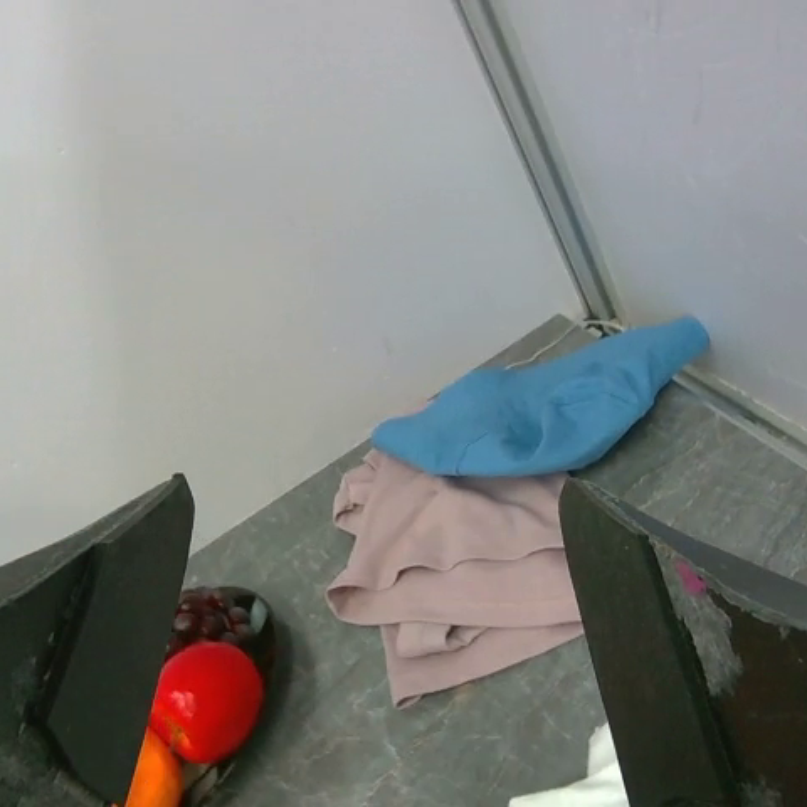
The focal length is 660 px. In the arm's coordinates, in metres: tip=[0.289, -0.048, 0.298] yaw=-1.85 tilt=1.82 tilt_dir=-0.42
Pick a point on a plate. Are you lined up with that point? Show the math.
Plate: at (264, 631)
Where the gripper would land if lowered vertically: below the image
Error right in the image ~ -0.256 m
Error up in the image ~ 0.237 m
Image right, in the arm's axes = (cos(yaw), sin(yaw)) = (cos(-1.85), sin(-1.85)) = (-0.276, -0.961)
Image up, in the arm's axes = (-sin(yaw), cos(yaw)) = (0.961, -0.276)
Move = error right * image right + error up * image up = -0.256 * (-0.276, -0.961) + 0.237 * (0.961, -0.276) = (0.298, 0.181) m
Target = tip + move = (0.289, -0.048) + (0.298, 0.181) = (0.587, 0.133) m
Distance to move = sqrt(0.298**2 + 0.181**2) = 0.349 m
Lined up (within 0.02 m)? 0.349 >= 0.02, so no
